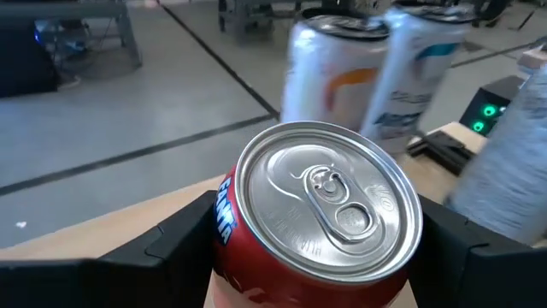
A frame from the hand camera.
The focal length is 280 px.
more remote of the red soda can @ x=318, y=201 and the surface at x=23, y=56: The surface at x=23, y=56.
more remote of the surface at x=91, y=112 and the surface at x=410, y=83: The surface at x=91, y=112.
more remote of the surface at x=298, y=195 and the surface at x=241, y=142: The surface at x=241, y=142.
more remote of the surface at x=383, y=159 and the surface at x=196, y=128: The surface at x=196, y=128.
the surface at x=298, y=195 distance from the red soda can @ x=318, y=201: 0.6 cm.
